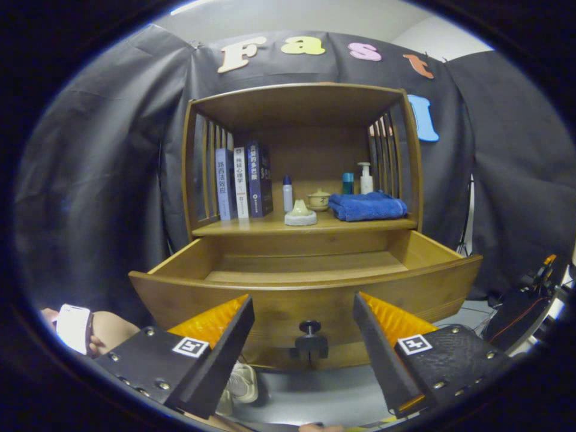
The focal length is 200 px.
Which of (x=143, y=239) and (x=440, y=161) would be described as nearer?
(x=143, y=239)

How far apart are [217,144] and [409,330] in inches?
26.20

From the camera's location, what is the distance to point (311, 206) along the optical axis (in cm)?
64.3

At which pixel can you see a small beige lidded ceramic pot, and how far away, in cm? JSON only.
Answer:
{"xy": [318, 200], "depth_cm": 62.2}

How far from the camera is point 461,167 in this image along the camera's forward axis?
69.8 centimetres

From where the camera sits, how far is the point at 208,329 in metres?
0.09

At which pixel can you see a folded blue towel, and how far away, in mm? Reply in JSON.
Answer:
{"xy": [367, 206], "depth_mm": 423}

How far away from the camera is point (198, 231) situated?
425 mm

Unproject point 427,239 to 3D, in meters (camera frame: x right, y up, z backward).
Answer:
(0.273, -0.050, -0.314)

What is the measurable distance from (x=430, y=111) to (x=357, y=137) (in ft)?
1.71

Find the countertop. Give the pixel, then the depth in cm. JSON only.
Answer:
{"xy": [253, 227], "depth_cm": 45.2}

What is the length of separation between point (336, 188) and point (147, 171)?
773mm

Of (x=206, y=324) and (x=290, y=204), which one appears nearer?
(x=206, y=324)

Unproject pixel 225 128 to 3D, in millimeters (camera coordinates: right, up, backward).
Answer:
(-229, 357, -613)

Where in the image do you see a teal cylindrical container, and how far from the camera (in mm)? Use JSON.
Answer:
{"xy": [348, 183], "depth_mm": 631}

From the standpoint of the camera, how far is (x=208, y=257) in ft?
1.49

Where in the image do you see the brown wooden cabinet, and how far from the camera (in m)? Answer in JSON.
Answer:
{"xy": [301, 180], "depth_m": 0.734}

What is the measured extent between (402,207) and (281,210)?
0.44 metres

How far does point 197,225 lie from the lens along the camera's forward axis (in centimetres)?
45.3

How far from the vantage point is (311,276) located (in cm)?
41.9

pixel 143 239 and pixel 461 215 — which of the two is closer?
pixel 143 239

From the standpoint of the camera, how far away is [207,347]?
2.67 inches

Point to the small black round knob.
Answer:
(310,342)
